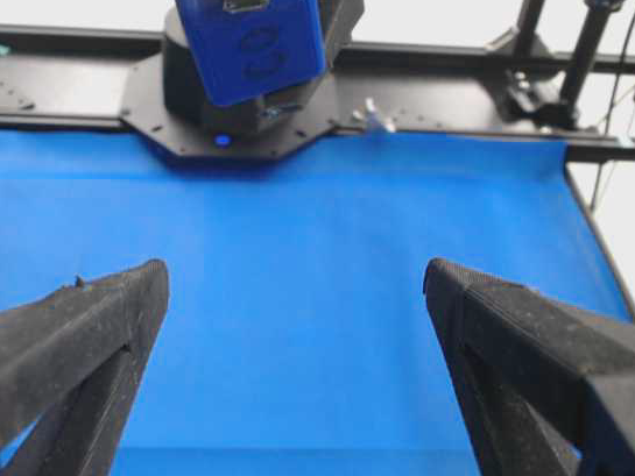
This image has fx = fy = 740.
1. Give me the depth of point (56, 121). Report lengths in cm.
66.4cm
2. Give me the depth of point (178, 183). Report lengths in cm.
63.8cm
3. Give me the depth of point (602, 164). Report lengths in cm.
71.5cm
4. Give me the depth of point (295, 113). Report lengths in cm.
69.0cm
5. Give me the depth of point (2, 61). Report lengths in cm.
76.5cm
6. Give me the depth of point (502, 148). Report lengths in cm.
68.8cm
